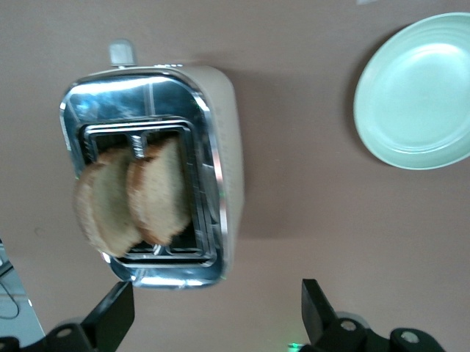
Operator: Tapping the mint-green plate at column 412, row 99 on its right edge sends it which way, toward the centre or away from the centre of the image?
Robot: Toward the centre.
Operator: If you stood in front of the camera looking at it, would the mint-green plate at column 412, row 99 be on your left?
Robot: Yes.
